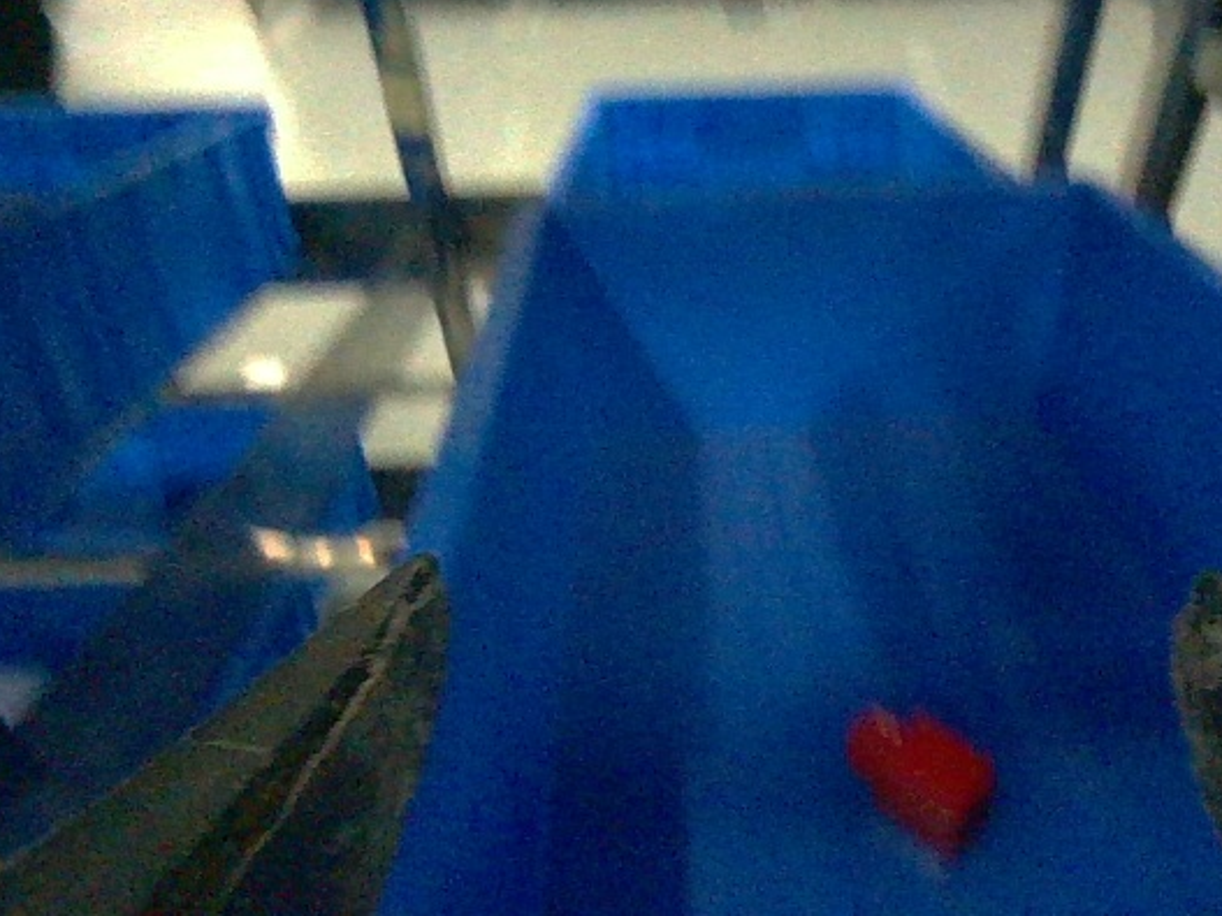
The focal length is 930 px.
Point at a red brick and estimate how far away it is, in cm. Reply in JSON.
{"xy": [919, 768], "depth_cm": 36.9}
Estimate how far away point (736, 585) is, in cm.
51.2
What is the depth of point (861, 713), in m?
0.435
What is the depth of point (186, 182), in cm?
77.5
